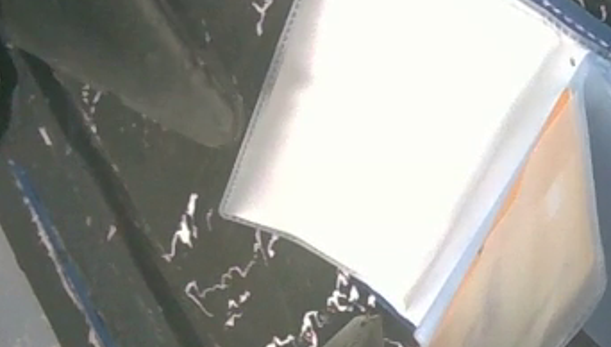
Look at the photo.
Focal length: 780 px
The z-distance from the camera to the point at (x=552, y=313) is 114 millimetres.
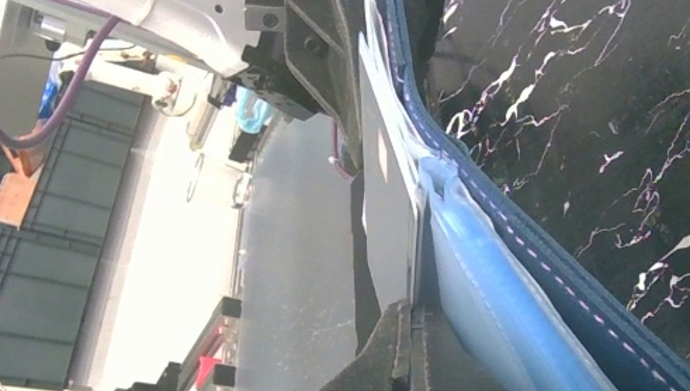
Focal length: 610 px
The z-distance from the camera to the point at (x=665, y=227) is 250 millimetres.
